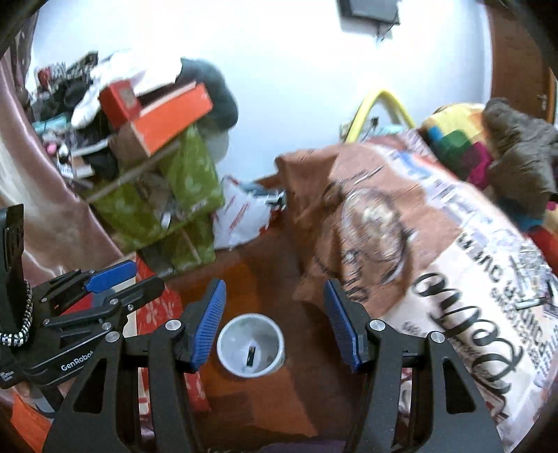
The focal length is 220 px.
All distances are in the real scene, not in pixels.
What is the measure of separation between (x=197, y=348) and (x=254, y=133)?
1.11 m

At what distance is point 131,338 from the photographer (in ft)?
0.22

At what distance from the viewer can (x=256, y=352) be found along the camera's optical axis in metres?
0.66

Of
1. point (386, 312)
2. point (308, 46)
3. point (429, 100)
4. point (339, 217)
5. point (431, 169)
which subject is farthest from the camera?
point (429, 100)

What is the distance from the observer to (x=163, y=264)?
91.1 centimetres

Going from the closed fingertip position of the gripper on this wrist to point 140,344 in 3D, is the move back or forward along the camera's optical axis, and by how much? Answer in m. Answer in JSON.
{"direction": "back", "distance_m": 0.063}

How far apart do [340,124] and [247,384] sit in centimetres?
136.3

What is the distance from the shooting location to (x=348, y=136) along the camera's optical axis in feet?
3.65

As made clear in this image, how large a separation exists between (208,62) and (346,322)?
2.661 feet

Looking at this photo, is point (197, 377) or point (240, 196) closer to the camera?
point (197, 377)

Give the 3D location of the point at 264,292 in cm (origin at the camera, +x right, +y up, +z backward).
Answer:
(-3.1, -24.6, -82.9)

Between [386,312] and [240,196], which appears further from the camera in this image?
[240,196]

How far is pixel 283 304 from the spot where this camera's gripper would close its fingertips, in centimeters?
69.5

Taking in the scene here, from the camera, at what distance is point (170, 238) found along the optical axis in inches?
31.20

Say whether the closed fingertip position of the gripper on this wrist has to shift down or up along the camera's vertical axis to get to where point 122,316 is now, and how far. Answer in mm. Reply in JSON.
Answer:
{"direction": "down", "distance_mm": 20}

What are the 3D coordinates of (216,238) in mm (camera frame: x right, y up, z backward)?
(-261, -35, -982)

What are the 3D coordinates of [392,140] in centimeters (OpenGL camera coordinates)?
(38.2, 28.5, -56.1)

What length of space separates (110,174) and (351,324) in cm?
63.3

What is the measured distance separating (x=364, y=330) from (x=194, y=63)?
76.2 cm

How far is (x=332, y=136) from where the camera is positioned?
3.849 feet

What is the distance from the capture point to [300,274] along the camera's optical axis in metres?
0.85

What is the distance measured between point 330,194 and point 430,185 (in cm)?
23.7

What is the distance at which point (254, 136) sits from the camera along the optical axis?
3.423ft

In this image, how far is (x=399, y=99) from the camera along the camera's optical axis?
1.08 metres

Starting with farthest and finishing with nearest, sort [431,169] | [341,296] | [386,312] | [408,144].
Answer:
[408,144], [431,169], [386,312], [341,296]

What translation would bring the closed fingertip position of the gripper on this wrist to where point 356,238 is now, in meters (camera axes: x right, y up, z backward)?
(0.142, 0.024, -0.216)

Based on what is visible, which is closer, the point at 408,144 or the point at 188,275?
the point at 408,144
